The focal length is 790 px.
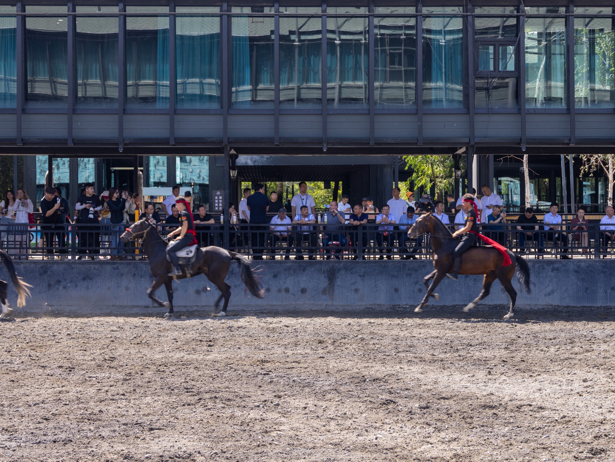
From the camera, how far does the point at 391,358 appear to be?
10.7 m

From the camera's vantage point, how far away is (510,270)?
589 inches

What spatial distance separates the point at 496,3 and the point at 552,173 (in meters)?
23.8

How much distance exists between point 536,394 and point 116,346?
6.27 metres

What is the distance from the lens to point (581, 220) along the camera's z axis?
1824 centimetres

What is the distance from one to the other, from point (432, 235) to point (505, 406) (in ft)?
24.6

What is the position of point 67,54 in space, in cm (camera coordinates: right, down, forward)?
(-569, -418, 1916)

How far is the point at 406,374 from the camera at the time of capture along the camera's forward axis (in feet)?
31.6

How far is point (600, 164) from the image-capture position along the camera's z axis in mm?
37391

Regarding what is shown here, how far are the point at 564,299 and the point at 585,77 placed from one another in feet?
18.9

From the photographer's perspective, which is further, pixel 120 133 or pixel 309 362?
pixel 120 133

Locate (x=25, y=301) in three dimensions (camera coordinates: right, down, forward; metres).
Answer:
(-5.85, 1.46, 16.81)

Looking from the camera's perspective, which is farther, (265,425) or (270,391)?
(270,391)

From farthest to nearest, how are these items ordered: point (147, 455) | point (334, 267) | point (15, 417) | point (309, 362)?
point (334, 267)
point (309, 362)
point (15, 417)
point (147, 455)

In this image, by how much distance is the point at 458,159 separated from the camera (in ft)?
67.9

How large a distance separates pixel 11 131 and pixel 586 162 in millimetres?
29684

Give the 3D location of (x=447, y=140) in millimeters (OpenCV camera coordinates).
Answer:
(3386, -2193, 19023)

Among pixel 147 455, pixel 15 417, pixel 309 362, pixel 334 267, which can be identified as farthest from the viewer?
pixel 334 267

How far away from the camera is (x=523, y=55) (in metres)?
18.9

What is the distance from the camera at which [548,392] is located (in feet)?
28.1

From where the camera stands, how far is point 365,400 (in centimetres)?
832

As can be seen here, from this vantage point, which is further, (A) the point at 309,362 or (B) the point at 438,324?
(B) the point at 438,324

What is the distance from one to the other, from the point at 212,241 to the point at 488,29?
839 cm
